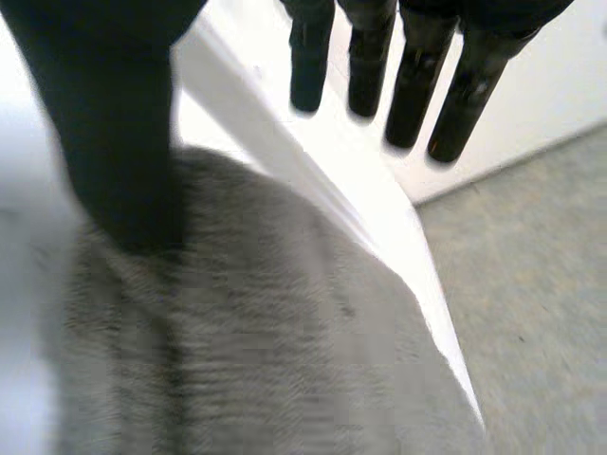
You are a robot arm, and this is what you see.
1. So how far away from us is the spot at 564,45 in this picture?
Maybe 731mm.
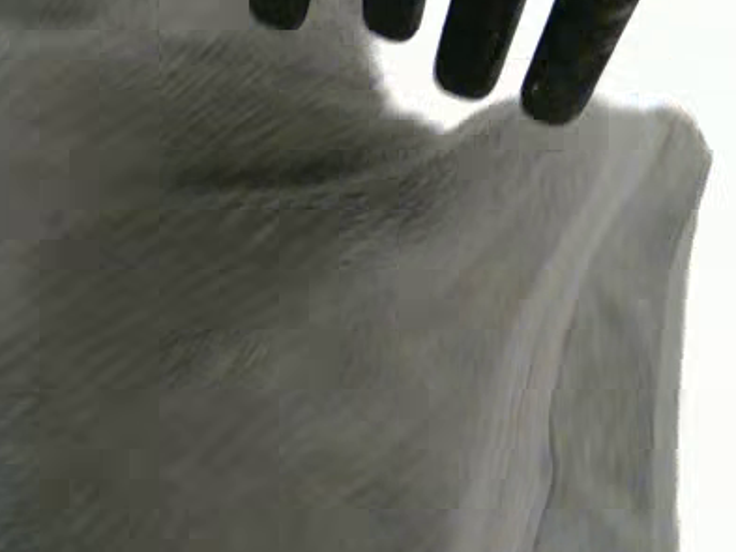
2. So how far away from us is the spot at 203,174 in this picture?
Maybe 233mm.
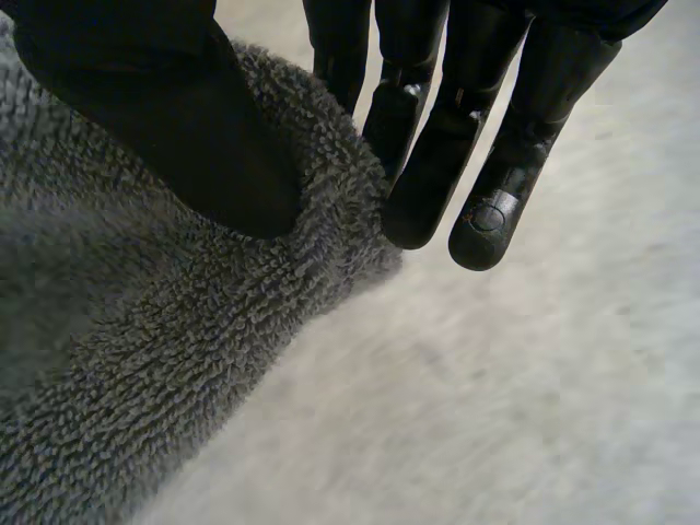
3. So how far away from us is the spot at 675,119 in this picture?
Maybe 485mm.
